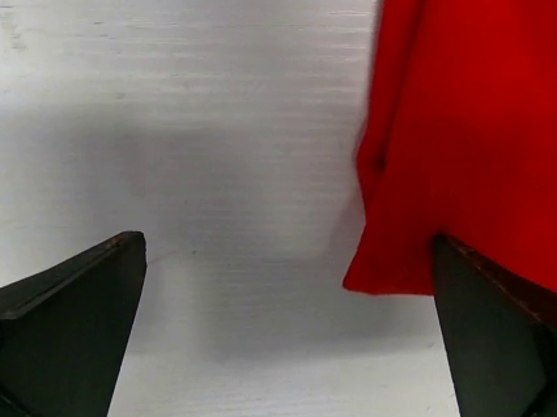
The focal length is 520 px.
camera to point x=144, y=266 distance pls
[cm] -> Approximately 15.5 centimetres.
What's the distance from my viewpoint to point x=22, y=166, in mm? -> Approximately 151 millimetres.
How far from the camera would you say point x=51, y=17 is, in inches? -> Approximately 5.2 inches.
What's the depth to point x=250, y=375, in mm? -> Approximately 195 millimetres.
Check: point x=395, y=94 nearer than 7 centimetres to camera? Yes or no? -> No.
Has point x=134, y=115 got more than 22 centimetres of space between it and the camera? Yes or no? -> No.
